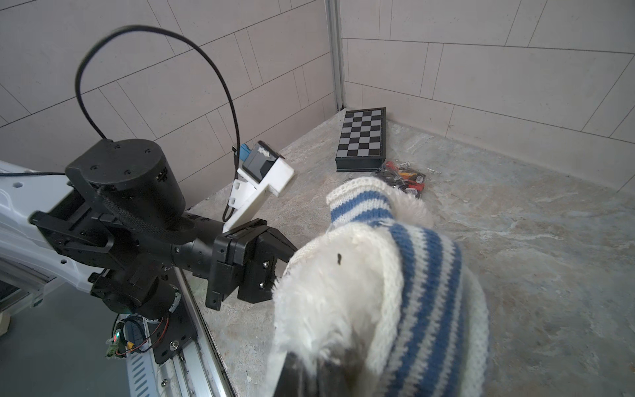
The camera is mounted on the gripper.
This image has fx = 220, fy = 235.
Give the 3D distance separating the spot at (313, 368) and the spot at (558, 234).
Roughly 53.8 centimeters in a straight line.
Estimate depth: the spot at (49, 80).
About 43.2 centimeters from the camera.
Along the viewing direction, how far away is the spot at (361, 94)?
The spot at (361, 94) sits about 78.2 centimeters away.
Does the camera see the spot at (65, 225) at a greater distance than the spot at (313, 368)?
Yes.
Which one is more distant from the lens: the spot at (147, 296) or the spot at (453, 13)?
The spot at (453, 13), I'd say.
